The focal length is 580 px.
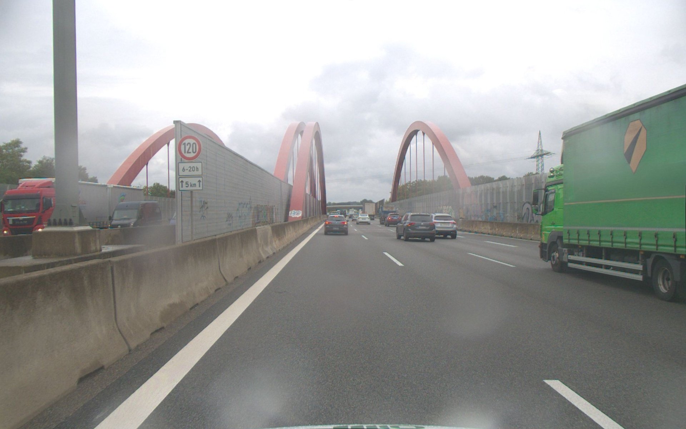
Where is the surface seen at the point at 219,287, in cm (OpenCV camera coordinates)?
(-256, 144, 1148)

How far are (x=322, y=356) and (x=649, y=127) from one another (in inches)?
342

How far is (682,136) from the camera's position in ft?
34.0

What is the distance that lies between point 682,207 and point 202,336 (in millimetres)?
8535

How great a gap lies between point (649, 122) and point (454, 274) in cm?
570

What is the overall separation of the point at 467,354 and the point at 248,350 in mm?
2438

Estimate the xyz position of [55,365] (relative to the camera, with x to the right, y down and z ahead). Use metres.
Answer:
(-2.46, 1.23, 4.84)

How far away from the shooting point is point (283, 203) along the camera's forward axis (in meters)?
58.0

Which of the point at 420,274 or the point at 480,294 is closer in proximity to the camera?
the point at 480,294

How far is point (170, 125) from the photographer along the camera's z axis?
1720 cm

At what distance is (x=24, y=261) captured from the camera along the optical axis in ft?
43.0

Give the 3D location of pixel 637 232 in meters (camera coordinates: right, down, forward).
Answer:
(5.89, 0.41, 11.77)

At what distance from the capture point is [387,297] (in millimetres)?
10592

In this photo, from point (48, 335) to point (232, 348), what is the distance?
2.28 metres

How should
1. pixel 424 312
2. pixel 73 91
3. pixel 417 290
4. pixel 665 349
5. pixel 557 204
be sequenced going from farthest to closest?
pixel 557 204
pixel 73 91
pixel 417 290
pixel 424 312
pixel 665 349

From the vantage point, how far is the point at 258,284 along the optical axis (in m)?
12.4

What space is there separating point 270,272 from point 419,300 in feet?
18.2

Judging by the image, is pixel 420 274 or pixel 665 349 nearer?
pixel 665 349

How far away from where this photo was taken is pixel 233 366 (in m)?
5.87

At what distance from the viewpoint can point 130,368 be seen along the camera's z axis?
5.78m

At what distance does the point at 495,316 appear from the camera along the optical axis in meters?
8.84

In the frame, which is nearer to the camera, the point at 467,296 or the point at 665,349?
the point at 665,349

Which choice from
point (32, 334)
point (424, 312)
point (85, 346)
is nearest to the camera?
point (32, 334)
